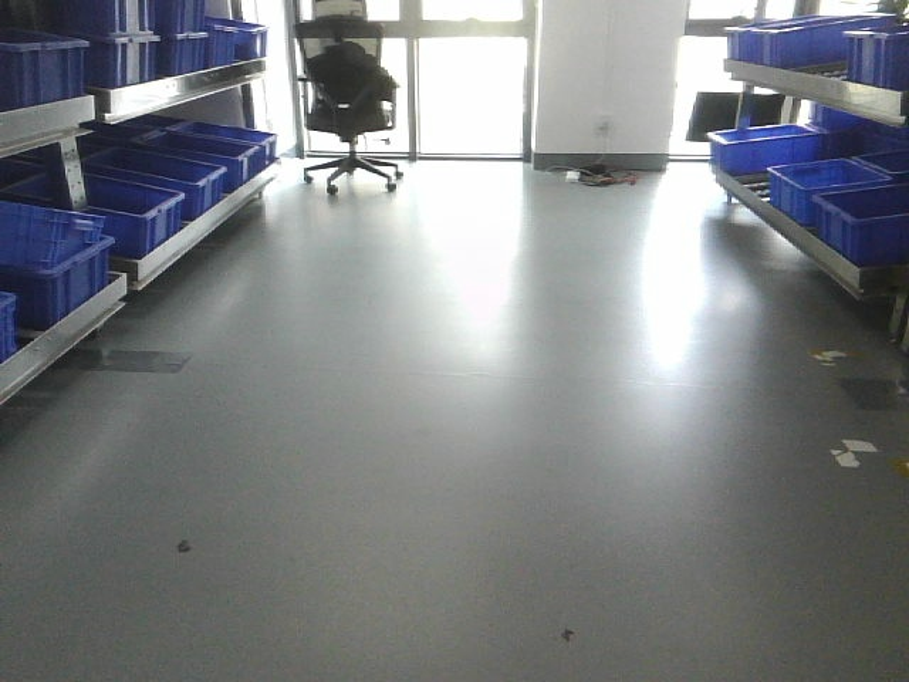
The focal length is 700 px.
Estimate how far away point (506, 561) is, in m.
1.348
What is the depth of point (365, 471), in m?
1.624
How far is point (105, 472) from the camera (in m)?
1.615
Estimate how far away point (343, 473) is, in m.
1.612
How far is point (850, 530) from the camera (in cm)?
140.6
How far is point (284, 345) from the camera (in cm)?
231.4
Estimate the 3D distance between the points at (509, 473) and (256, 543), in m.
0.577
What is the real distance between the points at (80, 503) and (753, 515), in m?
1.449
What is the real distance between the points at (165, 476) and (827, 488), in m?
1.511
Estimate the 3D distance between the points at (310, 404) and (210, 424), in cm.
26.4
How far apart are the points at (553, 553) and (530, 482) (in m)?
0.226
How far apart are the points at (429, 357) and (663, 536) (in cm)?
98.9
